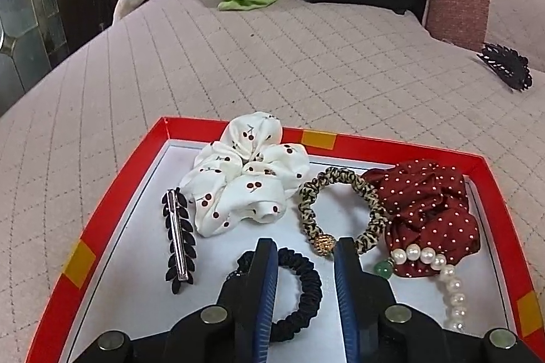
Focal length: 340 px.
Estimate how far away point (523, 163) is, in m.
0.30
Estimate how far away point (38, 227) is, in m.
0.20
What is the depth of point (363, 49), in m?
0.44
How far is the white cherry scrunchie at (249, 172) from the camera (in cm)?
22.1
